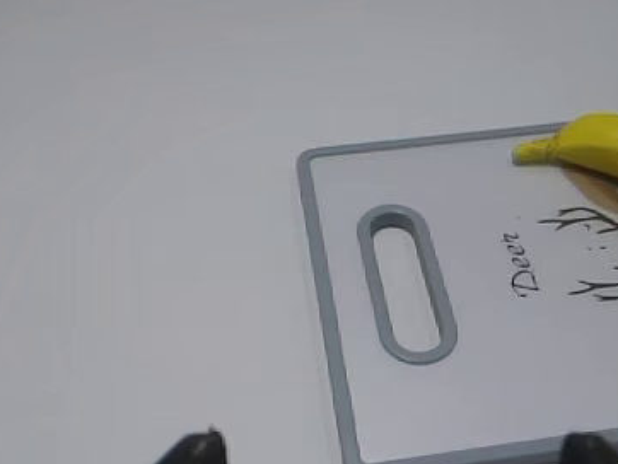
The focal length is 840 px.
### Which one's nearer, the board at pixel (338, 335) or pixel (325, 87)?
Looks like the board at pixel (338, 335).

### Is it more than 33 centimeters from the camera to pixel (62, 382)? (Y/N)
Y

